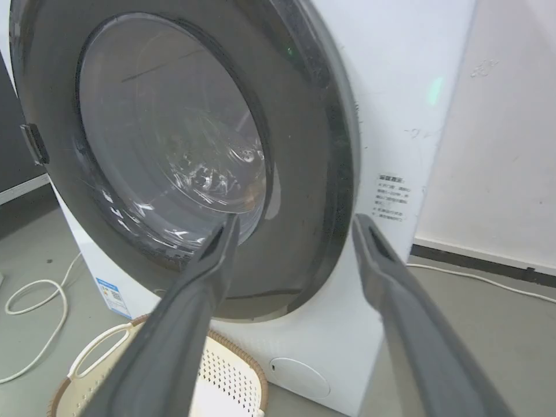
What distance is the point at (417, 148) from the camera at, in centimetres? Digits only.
23.7
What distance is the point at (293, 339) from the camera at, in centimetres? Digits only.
44.8
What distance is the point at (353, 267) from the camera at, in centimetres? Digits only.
32.5
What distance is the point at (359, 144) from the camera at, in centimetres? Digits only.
25.1
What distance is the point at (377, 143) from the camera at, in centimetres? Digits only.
25.0
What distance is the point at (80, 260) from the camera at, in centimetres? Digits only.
91.5
